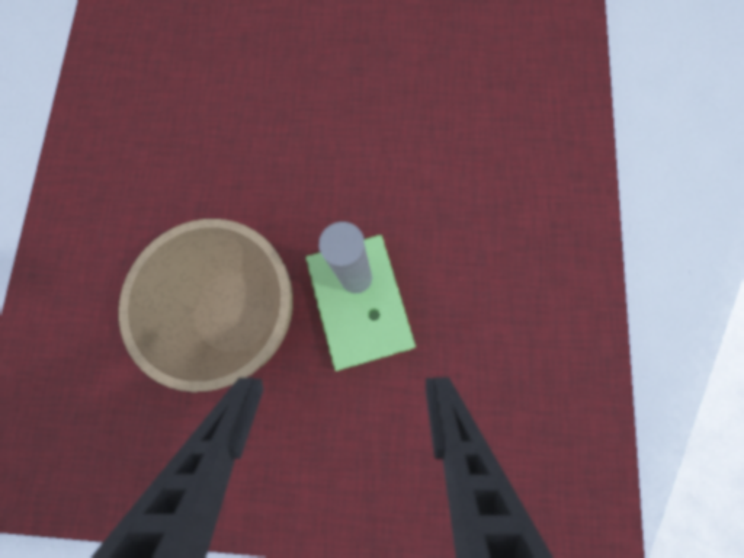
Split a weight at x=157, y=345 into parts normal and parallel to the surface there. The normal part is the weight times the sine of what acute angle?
17 deg.
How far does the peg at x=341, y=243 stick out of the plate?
7 cm.
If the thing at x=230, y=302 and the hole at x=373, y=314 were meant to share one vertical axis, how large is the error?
8 cm.
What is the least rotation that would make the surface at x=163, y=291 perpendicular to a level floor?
23 deg.
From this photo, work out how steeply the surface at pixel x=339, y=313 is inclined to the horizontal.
0 deg.
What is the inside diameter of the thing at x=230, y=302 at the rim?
8 cm.
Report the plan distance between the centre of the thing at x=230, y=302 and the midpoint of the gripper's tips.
9 cm.
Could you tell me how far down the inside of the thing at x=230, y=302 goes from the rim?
4 cm.
